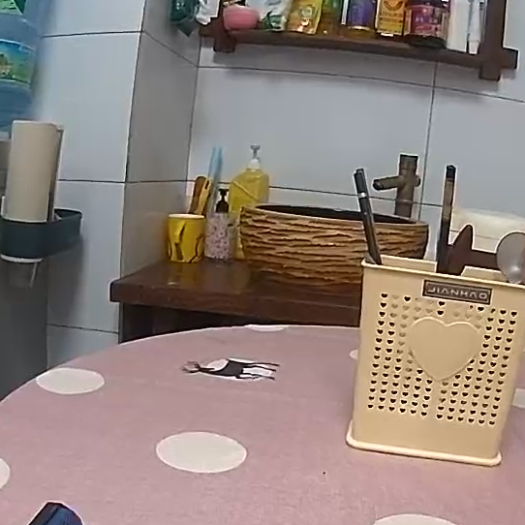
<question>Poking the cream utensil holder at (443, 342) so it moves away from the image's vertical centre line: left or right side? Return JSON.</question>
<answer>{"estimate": "left"}</answer>
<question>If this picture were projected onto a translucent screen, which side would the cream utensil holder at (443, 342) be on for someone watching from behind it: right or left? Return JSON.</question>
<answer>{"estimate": "left"}</answer>
